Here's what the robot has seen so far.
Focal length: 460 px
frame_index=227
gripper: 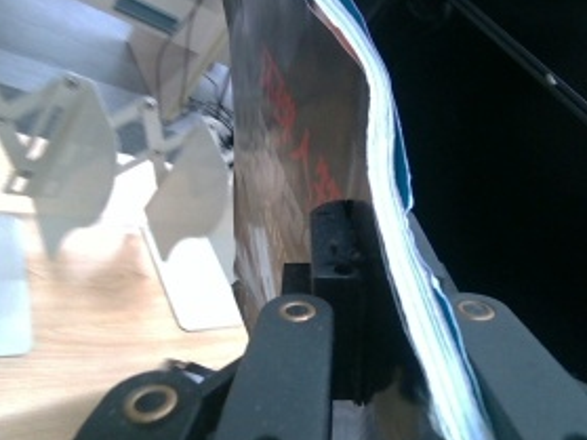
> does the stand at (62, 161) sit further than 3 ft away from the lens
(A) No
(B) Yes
A
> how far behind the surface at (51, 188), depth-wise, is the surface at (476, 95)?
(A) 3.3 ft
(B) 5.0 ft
A
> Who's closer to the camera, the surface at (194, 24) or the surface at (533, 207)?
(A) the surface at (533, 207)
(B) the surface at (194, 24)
A
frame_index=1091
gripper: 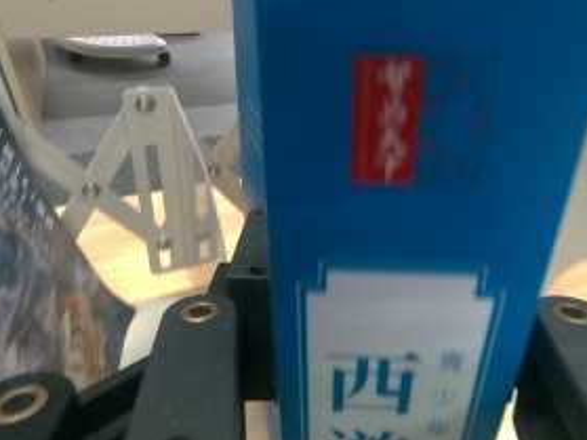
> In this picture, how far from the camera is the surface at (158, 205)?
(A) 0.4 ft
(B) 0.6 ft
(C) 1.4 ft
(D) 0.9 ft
D
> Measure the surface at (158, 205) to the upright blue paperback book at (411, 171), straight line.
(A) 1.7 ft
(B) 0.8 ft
B
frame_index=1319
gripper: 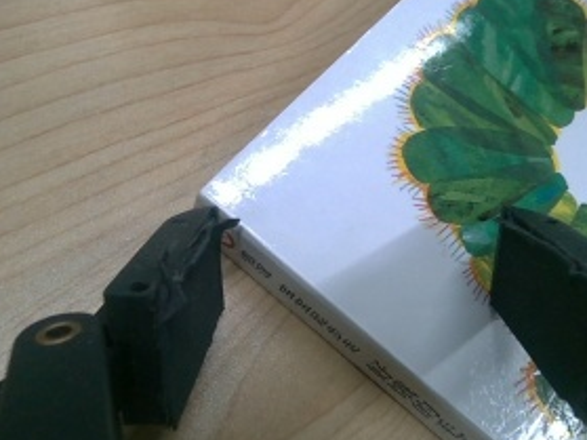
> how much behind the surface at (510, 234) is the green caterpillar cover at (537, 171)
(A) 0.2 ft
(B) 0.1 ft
B
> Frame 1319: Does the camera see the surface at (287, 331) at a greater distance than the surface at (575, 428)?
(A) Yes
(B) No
A
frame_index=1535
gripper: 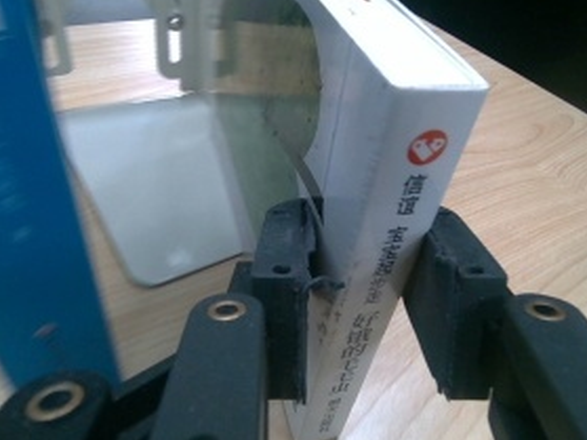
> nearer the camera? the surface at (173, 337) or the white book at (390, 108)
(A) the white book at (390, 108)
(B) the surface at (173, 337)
A
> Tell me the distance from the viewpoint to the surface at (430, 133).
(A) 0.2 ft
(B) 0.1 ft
A
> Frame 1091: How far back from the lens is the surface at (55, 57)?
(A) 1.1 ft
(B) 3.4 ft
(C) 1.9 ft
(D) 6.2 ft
D
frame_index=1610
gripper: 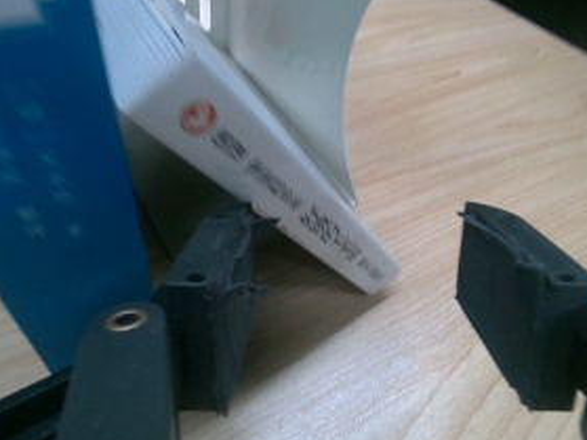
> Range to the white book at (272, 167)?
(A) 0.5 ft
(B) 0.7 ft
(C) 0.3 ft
C
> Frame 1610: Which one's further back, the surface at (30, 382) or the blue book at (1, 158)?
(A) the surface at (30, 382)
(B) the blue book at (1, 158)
A
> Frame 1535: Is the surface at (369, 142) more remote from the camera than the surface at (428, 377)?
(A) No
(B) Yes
A
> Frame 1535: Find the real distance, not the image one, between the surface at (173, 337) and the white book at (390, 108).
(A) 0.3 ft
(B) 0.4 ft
B
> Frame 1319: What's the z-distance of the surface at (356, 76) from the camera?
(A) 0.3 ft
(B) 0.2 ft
A
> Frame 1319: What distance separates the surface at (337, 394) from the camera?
0.4 ft
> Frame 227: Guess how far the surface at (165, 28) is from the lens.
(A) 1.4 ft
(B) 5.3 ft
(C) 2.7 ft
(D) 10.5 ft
B
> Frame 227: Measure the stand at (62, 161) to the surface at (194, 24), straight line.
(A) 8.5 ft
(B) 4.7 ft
B
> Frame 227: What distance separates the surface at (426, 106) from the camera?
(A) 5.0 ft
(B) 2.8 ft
A
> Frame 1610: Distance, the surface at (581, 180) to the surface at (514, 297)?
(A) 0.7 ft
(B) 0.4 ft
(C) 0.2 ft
A
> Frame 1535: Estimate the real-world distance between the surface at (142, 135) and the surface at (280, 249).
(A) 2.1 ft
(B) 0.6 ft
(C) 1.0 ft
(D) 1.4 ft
B
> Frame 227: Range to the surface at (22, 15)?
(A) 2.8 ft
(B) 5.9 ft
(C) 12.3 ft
B
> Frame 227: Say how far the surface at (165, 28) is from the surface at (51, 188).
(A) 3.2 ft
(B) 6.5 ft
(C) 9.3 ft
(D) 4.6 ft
D
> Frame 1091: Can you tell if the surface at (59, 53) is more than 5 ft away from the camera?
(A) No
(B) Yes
B
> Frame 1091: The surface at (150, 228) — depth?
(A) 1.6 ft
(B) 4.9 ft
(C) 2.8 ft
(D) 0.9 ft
D
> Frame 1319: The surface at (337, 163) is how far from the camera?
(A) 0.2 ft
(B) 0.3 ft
B
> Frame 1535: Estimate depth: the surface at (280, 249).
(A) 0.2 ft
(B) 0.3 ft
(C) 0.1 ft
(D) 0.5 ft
B
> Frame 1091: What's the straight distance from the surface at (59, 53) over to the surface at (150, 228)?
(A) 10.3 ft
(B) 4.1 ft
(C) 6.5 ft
C
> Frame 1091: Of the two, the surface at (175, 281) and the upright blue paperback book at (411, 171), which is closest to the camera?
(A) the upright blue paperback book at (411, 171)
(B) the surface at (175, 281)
A
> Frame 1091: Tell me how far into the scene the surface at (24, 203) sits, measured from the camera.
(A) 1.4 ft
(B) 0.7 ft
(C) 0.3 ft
B
